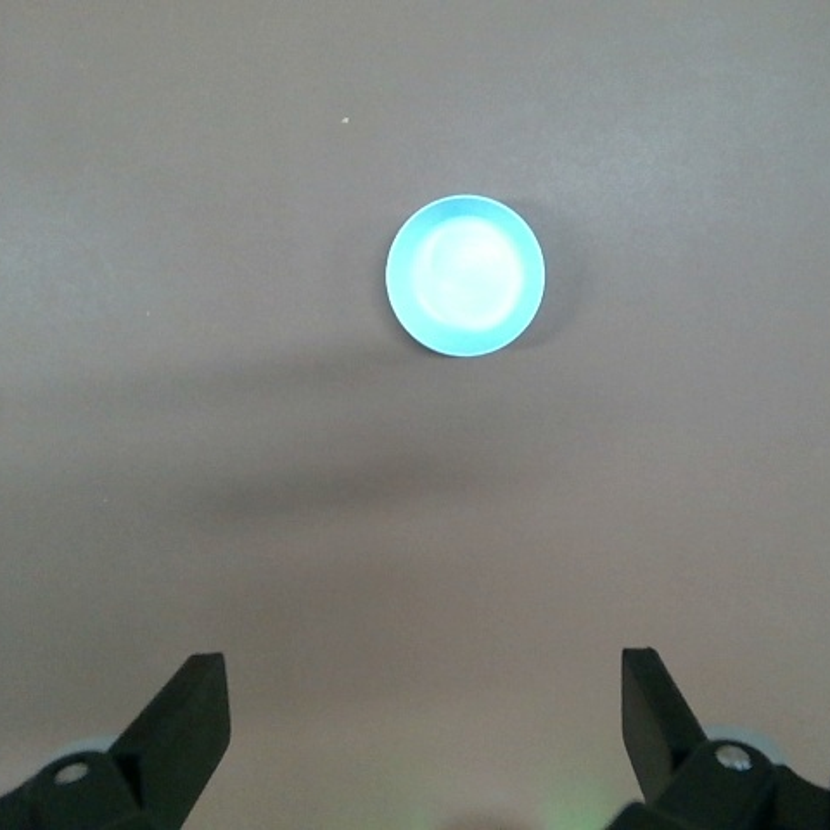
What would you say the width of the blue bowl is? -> 12.5 cm.
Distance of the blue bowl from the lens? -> 54.2 cm.
